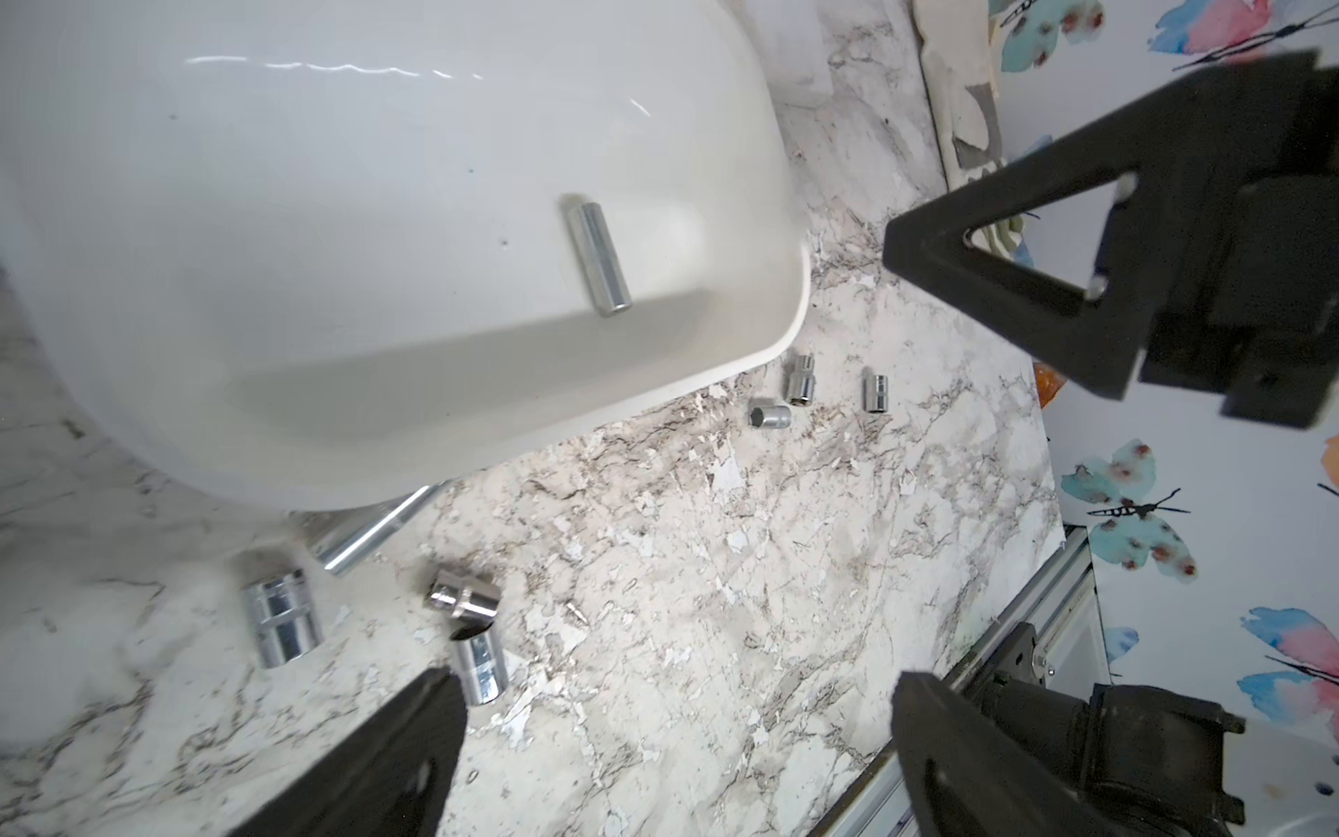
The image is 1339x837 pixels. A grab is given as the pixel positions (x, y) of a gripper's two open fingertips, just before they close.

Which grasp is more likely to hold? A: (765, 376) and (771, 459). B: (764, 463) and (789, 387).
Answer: A

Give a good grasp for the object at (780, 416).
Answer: [[765, 388], [769, 446]]

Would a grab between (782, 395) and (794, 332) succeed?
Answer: No

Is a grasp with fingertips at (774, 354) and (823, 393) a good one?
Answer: Yes

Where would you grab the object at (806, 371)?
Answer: [[778, 374], [817, 391]]

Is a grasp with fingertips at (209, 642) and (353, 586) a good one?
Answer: No

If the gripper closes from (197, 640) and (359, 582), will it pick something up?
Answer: No

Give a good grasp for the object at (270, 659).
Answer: [[151, 662], [398, 604]]

